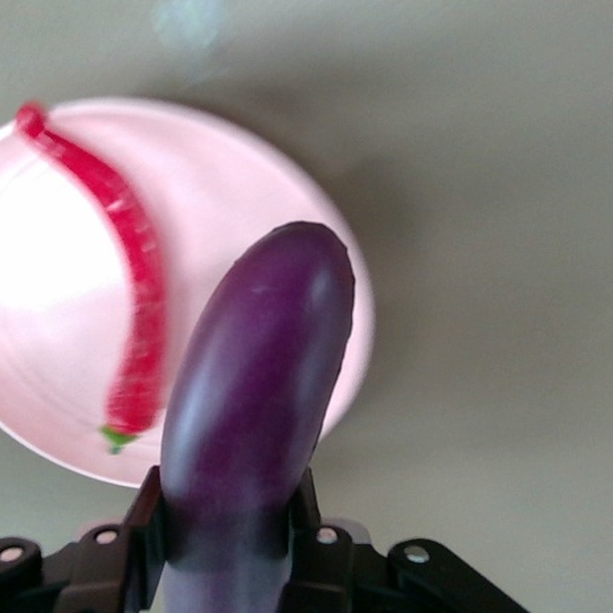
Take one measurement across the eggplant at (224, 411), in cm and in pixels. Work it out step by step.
Physical size: about 3.8 cm
Edge pixels: (171, 398), (318, 436)
Size in pixels = sqrt((318 - 171)^2 + (436 - 398)^2) = 152 px
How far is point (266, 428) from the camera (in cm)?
11.7
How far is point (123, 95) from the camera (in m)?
0.210
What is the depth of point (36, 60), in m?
0.205
